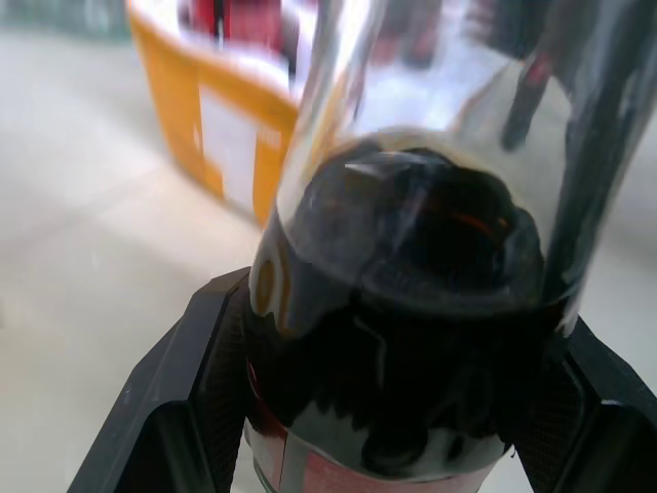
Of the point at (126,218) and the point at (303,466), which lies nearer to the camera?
point at (303,466)
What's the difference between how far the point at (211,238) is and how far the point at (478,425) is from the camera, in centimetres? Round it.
19
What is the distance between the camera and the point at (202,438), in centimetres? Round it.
6
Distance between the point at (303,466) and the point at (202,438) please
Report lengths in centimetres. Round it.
2
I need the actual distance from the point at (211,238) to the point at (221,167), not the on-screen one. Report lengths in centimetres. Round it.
4
